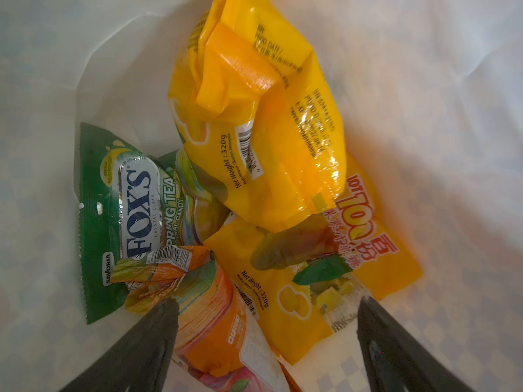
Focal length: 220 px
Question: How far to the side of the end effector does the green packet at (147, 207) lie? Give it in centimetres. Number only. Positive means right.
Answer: -10.5

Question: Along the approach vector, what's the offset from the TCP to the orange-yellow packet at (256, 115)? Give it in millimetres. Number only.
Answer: 78

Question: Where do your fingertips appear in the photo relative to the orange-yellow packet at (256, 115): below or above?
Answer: below

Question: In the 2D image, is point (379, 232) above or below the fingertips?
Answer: above

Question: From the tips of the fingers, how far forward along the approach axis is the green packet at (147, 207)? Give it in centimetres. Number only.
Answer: 10.6

